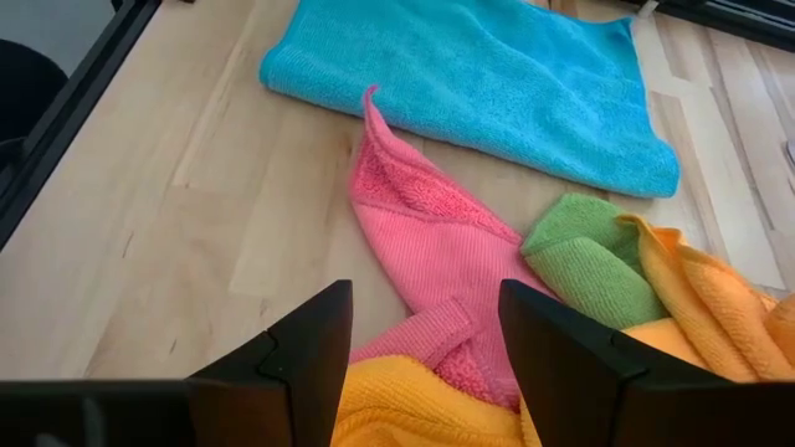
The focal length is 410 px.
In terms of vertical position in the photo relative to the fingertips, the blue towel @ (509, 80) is further up.
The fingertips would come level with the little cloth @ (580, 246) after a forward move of 3.8 inches.
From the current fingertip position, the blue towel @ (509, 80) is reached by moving 3.1 inches right, 2.1 inches up and 9.1 inches forward.
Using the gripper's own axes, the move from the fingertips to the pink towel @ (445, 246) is 0.7 inches right, 1.3 inches down and 4.3 inches forward.
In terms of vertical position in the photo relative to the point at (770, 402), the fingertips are further up.
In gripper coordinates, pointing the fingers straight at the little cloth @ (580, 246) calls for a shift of 3.4 inches right and 1.1 inches down.
